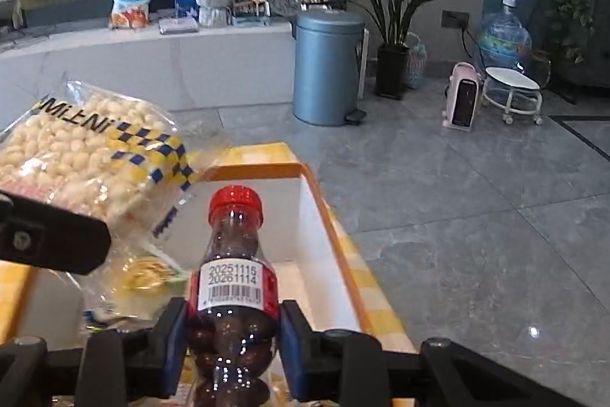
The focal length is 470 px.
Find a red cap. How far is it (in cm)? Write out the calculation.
Pixel: (233, 194)
Edge pixels: (209, 203), (261, 206)
Apparent size = sqrt((261 - 209)**2 + (206 - 203)**2) = 52 px
True size ~ 2.0 cm
Distance = focal length * true size / apparent size = 470 * 2.0 / 52 = 18.1 cm
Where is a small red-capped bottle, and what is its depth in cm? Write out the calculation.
Pixel: (233, 287)
Edge pixels: (190, 306), (278, 305)
Apparent size = sqrt((278 - 190)**2 + (306 - 305)**2) = 88 px
True size ~ 2.4 cm
Distance = focal length * true size / apparent size = 470 * 2.4 / 88 = 12.8 cm
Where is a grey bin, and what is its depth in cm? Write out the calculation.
Pixel: (326, 73)
Edge pixels: (295, 67), (358, 68)
Apparent size = sqrt((358 - 295)**2 + (68 - 67)**2) = 63 px
True size ~ 22.6 cm
Distance = focal length * true size / apparent size = 470 * 22.6 / 63 = 168.6 cm
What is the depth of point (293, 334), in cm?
11.1
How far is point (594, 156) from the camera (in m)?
1.518
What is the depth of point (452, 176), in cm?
138.8
